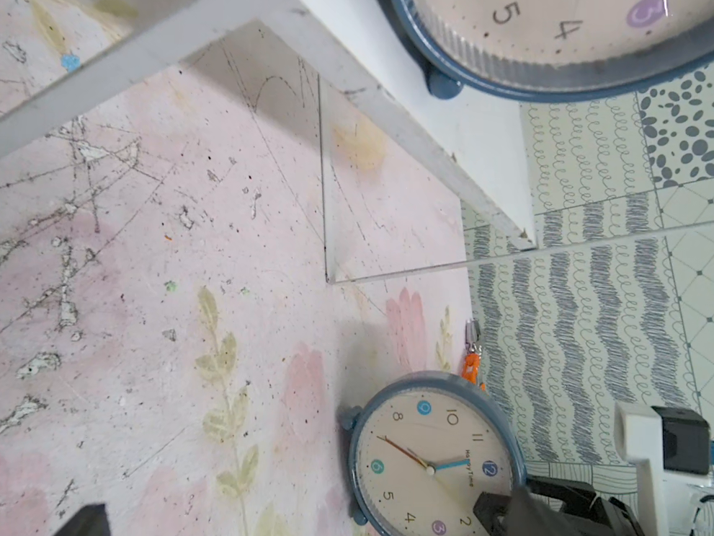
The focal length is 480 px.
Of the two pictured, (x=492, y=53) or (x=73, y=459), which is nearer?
(x=492, y=53)

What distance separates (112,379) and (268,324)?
0.399 feet

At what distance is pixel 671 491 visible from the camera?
325 millimetres

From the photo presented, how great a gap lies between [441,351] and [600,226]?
0.341m

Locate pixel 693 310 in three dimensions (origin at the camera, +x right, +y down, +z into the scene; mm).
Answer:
(449, 53, 703)

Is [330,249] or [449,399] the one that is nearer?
[449,399]

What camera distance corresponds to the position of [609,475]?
2.384 ft

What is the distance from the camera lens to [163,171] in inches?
10.44

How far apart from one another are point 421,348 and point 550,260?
1.134ft

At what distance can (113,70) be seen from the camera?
0.361 ft

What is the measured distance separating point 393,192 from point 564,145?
404 mm

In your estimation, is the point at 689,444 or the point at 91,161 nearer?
the point at 91,161

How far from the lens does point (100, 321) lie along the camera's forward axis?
8.67 inches

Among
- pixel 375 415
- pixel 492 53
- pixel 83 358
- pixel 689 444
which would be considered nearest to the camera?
pixel 492 53

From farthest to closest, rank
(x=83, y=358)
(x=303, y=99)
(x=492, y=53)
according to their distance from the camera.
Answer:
(x=303, y=99) → (x=83, y=358) → (x=492, y=53)

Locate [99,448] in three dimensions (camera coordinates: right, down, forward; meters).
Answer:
(-0.118, 0.077, 0.212)

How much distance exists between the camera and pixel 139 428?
23.2 centimetres

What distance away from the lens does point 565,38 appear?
159 mm

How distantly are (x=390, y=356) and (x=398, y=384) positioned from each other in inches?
4.64

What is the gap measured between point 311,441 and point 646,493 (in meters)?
0.216

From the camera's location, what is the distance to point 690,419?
322mm

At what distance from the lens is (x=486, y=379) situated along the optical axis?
828 mm

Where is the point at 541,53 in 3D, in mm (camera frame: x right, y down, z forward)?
(60, -66, 164)
